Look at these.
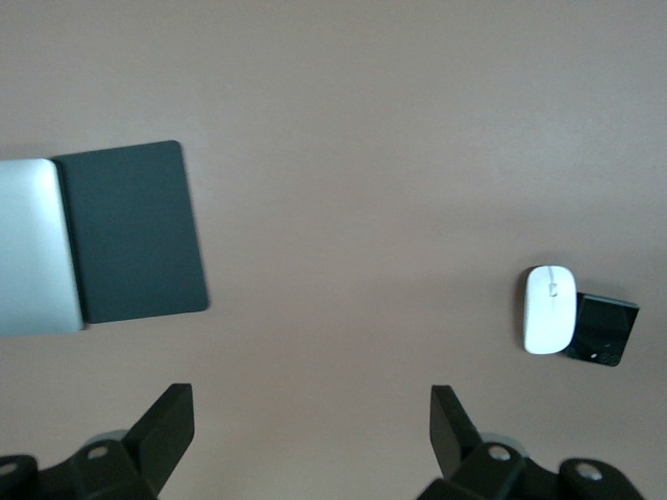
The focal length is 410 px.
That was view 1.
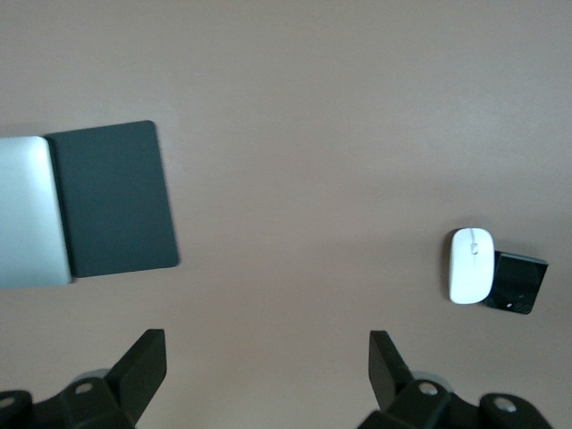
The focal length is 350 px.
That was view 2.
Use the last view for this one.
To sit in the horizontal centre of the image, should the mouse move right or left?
left
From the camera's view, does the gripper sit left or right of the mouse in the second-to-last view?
left
